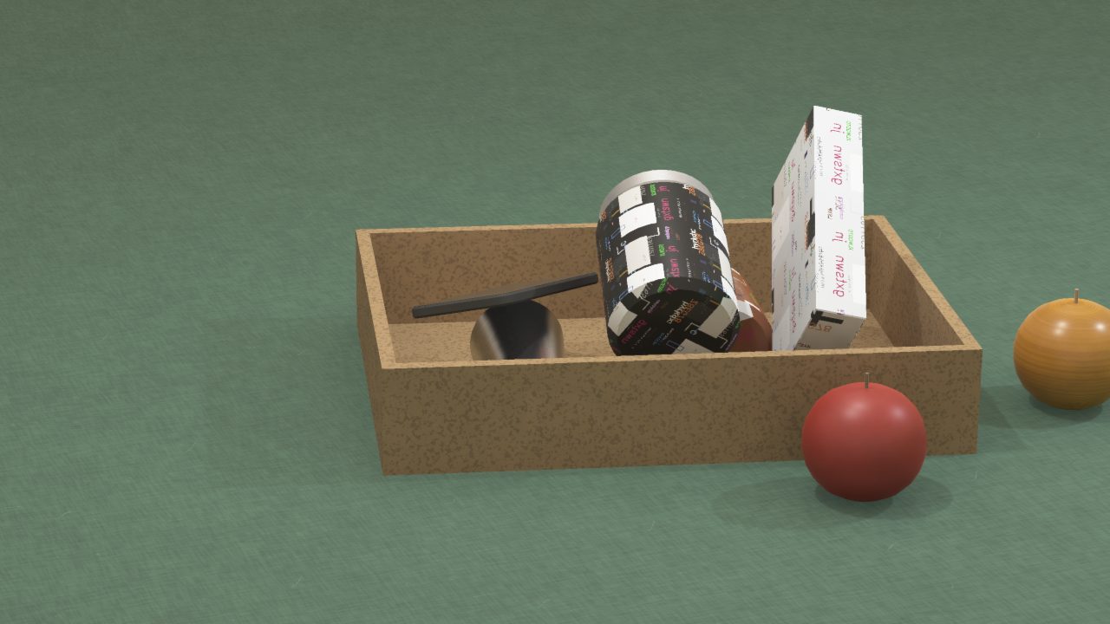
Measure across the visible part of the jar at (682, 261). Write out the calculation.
Real size ≈ 8.7 cm
Opposite edges: (600, 272), (728, 256)
Apparent size = sqrt((728 - 600)^2 + (272 - 256)^2) = 129 px
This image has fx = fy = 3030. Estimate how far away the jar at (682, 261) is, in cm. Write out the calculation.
Distance from the camera = focal length * real size / apparent size = 3030 * 8.7 / 129 = 204.3 cm
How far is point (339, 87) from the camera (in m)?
2.920
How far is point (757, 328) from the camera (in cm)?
210.2
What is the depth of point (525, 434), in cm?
199.5
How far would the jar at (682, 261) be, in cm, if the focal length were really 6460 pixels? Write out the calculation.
Distance from the camera = focal length * real size / apparent size = 6460 * 8.7 / 129 = 435.7 cm
